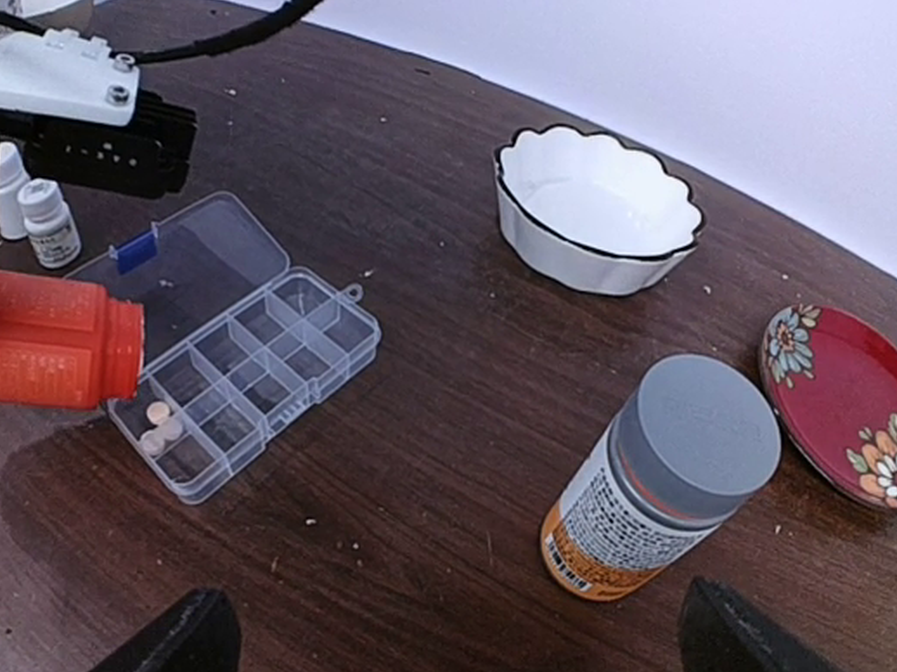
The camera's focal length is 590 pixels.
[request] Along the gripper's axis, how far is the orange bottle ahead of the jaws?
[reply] 10.1 cm
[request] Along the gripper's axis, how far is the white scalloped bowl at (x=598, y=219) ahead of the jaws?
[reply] 32.4 cm
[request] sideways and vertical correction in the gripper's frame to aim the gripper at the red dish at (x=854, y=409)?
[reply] right 25.7 cm / down 9.6 cm
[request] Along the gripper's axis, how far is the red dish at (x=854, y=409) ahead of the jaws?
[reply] 19.9 cm
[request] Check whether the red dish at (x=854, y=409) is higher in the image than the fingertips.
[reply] yes
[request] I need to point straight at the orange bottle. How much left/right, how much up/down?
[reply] left 14.9 cm / up 0.3 cm
